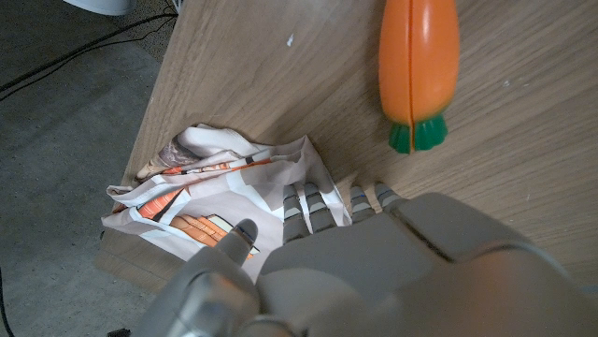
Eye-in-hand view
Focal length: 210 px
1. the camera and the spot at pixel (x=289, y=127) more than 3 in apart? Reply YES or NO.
YES
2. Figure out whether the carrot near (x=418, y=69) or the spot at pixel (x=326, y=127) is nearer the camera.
the carrot near (x=418, y=69)
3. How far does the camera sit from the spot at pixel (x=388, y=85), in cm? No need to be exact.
12 cm
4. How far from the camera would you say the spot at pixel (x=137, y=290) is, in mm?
724 mm
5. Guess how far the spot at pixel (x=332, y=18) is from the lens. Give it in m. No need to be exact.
0.13 m
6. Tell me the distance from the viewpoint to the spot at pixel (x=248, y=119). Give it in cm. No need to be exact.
18 cm
